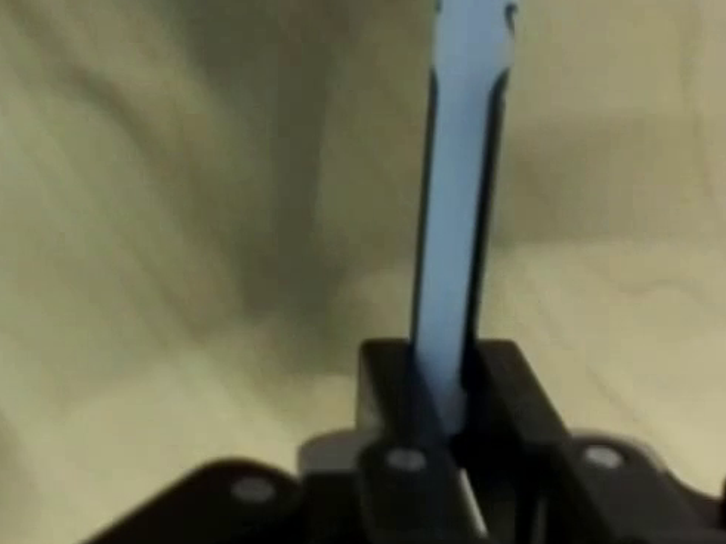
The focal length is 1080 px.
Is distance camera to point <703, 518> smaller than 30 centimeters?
Yes.
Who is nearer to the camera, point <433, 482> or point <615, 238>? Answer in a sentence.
Of point <433, 482> and point <615, 238>, the camera is closer to point <433, 482>.
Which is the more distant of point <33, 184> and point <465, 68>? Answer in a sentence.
When point <33, 184> and point <465, 68> are compared by camera distance, the farther is point <33, 184>.
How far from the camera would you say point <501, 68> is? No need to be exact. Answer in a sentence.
In this image, the depth of point <501, 68> is roughly 15 centimeters.
